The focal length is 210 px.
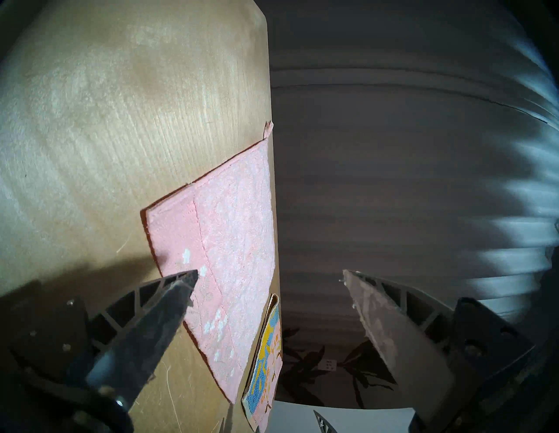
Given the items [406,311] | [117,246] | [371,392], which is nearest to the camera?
[406,311]

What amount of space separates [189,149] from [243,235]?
0.15 meters

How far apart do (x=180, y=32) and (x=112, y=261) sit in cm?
17.6

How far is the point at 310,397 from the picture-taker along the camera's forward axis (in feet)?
3.92

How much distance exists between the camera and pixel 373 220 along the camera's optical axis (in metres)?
1.11

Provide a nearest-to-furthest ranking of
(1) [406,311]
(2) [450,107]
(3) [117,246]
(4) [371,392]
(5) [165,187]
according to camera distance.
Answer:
(1) [406,311] < (3) [117,246] < (5) [165,187] < (2) [450,107] < (4) [371,392]

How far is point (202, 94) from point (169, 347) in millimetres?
223

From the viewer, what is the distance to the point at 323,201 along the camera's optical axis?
3.660 ft

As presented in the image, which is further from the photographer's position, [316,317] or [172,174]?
[316,317]

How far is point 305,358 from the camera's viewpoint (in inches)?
51.26

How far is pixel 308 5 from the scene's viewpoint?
726mm

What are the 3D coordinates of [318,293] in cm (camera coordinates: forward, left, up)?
(138.5, -28.6, -52.0)

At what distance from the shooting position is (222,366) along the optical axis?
0.26 m

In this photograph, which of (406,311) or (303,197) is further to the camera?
(303,197)

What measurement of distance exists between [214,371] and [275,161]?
959 millimetres

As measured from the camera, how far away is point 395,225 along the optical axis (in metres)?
1.10

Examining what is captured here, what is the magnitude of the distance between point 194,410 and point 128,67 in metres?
0.31

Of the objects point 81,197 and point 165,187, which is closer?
point 81,197

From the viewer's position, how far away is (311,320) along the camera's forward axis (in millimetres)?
1506

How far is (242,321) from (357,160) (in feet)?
3.01

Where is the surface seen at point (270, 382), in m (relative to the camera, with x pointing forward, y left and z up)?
(0.585, 0.015, -0.505)

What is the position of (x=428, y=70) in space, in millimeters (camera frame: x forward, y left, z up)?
(759, -652, 618)

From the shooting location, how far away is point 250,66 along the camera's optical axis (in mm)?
309
